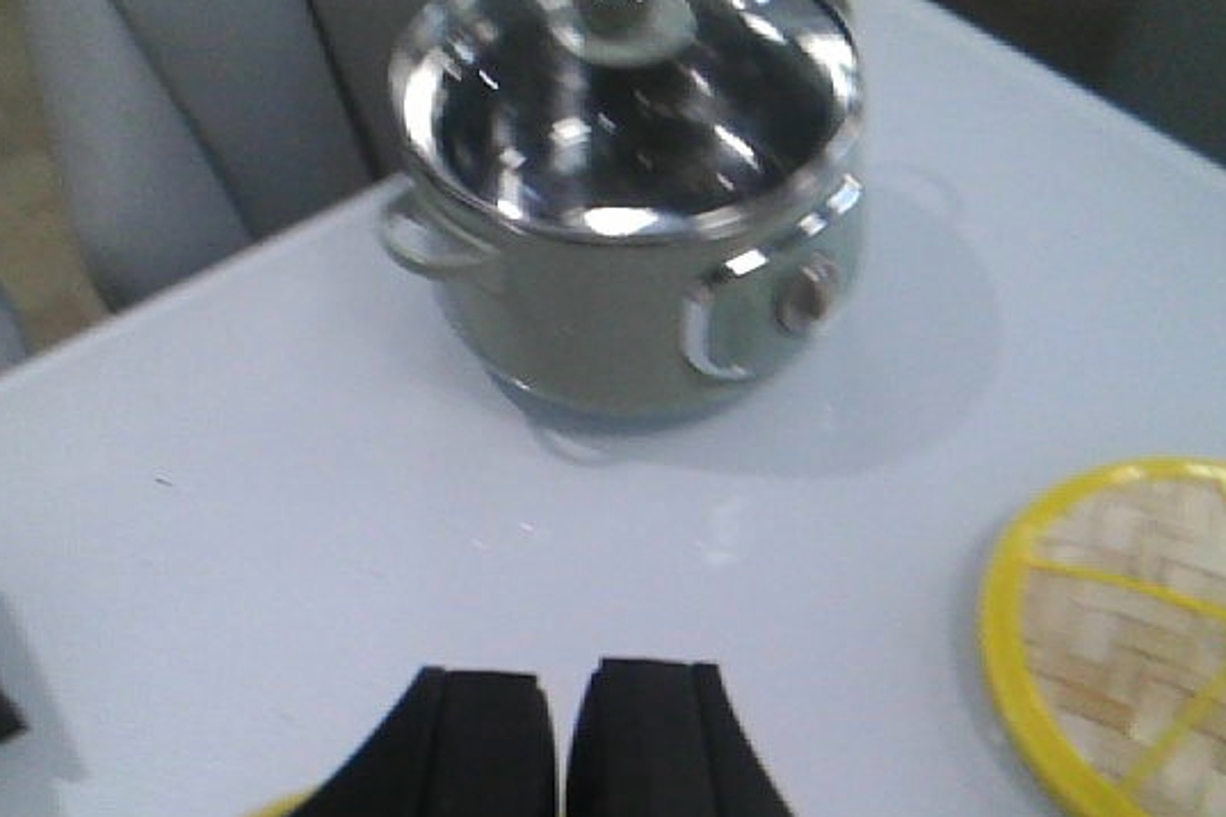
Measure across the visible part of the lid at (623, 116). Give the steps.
Actual span ≈ 22.7 cm
Edges: (398, 116), (857, 116)
Span in pixels = 857 - 398 = 459 px
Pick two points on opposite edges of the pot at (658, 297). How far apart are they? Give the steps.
Actual span ≈ 23.4 cm
Edges: (389, 203), (859, 203)
Span in pixels = 859 - 389 = 470 px
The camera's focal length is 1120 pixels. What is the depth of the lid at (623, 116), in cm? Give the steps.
Distance from the camera = focal length · actual span / span in pixels = 1120 · 22.7 / 459 = 55.4 cm
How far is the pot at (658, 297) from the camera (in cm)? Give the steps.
Distance from the camera = focal length · actual span / span in pixels = 1120 · 23.4 / 470 = 55.8 cm
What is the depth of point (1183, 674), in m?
0.48
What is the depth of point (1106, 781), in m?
0.47
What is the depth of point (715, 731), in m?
0.10
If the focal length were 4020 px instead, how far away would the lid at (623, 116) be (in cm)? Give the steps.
Distance from the camera = focal length · actual span / span in pixels = 4020 · 22.7 / 459 = 198.8 cm
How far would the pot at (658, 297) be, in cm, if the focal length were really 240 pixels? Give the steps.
Distance from the camera = focal length · actual span / span in pixels = 240 · 23.4 / 470 = 11.9 cm
